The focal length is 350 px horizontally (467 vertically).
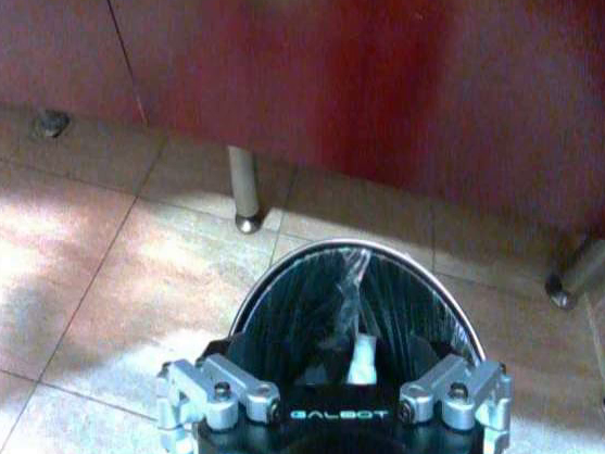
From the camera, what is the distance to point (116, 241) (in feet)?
2.295

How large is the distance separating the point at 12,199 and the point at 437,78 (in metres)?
0.839

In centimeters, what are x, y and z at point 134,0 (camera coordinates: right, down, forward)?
(-20.5, -20.7, 43.2)

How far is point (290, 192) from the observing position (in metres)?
0.763

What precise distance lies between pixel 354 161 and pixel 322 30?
5.90 inches

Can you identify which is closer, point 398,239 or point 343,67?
point 343,67

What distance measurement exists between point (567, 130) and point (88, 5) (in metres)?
0.593

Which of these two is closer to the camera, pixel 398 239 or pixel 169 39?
pixel 169 39

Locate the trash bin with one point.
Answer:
(285, 310)

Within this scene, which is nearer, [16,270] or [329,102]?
[329,102]

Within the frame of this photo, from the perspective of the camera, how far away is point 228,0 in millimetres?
403

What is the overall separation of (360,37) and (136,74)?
0.318 meters

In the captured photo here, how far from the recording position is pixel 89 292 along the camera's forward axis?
650mm

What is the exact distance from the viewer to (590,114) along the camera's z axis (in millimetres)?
382

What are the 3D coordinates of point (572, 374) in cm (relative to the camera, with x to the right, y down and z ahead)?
(46.0, 18.8, 58.7)

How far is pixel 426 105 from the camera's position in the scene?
0.423m

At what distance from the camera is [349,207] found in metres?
0.746

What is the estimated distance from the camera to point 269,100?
47.3 cm
